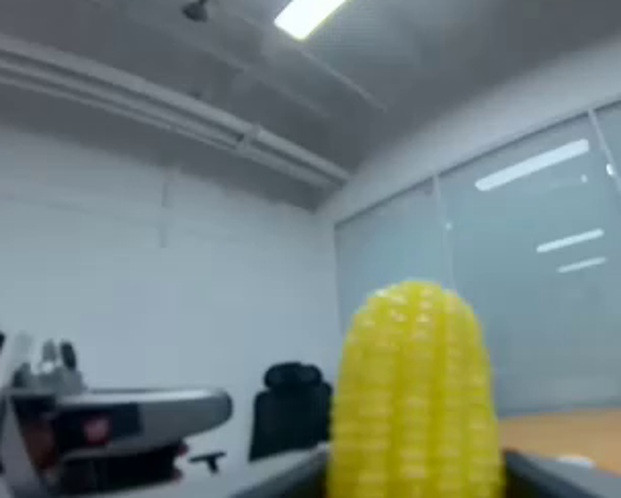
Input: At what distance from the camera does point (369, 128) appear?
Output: That's 286 cm.
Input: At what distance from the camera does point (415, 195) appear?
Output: That's 223 cm.
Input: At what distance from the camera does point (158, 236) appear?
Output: That's 226 cm.
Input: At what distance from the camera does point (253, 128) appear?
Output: That's 228 cm.
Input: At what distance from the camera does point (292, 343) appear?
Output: That's 245 cm.
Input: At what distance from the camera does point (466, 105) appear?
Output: That's 204 cm.
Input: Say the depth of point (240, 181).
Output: Approximately 286 cm.
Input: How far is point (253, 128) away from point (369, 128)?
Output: Close to 114 cm.
